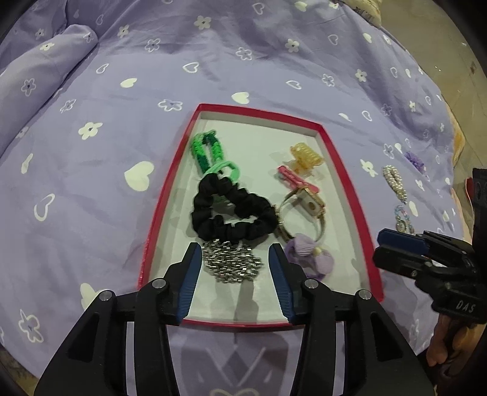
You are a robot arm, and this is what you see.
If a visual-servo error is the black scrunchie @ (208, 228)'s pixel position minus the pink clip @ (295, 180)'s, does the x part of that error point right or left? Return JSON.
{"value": "left"}

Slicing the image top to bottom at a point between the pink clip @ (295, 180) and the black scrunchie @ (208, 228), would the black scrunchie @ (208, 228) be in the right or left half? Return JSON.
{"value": "left"}

